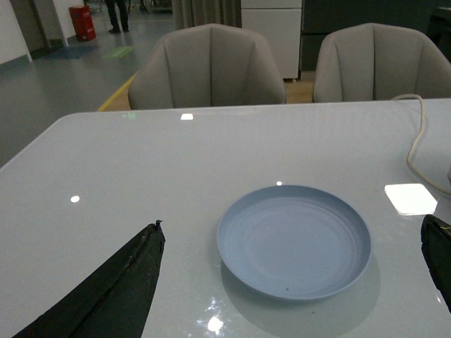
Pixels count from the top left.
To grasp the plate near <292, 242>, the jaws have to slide right.
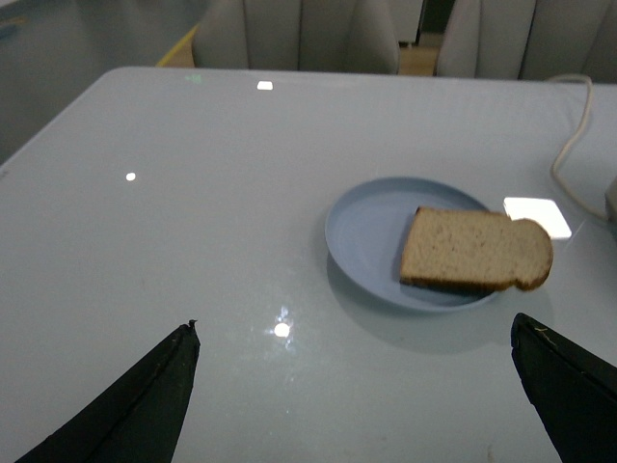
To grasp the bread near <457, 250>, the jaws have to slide right.
